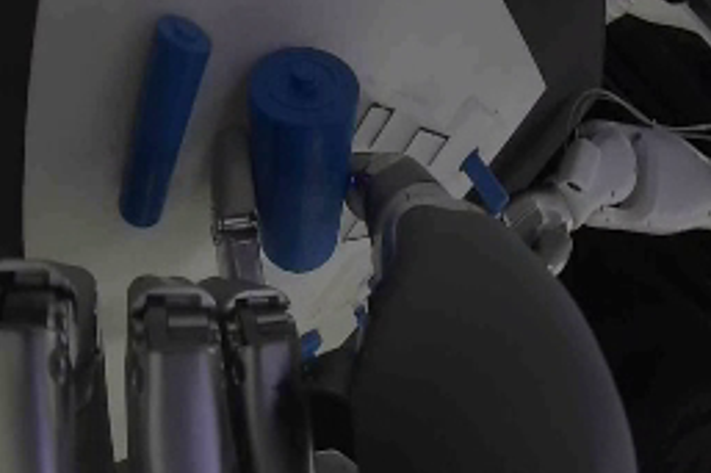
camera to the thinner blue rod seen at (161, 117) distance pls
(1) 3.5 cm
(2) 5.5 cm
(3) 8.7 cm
3
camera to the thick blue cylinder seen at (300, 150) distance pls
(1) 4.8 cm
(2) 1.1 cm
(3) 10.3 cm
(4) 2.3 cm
3
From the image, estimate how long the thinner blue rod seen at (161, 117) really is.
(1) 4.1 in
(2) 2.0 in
2
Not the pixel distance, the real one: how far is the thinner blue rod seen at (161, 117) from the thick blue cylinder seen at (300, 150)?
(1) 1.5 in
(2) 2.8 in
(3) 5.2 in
1
